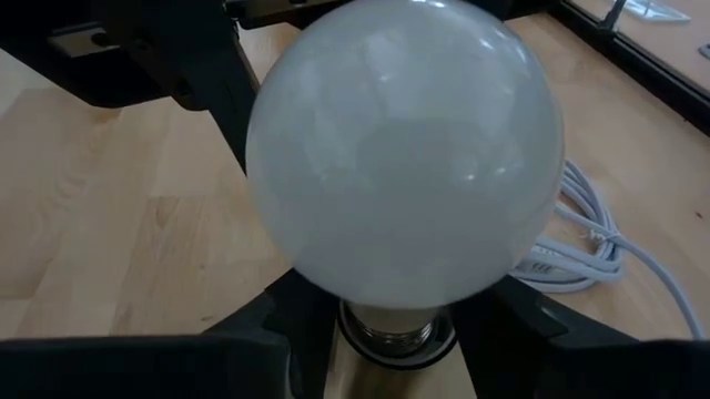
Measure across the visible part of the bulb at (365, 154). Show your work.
Physical size ≈ 5.6 cm
Edges: (246, 154), (561, 154)
Apparent size = 561 - 246 = 315 px
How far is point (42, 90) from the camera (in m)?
0.314
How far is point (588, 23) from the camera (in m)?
0.469
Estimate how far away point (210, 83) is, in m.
0.102
